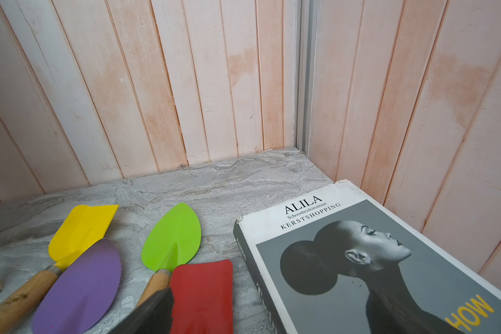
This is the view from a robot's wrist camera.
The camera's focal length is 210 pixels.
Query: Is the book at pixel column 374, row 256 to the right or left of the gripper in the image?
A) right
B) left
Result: A) right
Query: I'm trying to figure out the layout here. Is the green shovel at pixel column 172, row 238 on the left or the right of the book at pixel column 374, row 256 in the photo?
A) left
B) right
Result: A) left
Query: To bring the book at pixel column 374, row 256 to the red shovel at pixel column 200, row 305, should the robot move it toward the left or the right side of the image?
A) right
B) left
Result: B) left
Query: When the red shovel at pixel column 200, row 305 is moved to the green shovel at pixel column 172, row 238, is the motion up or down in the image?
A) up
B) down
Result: A) up
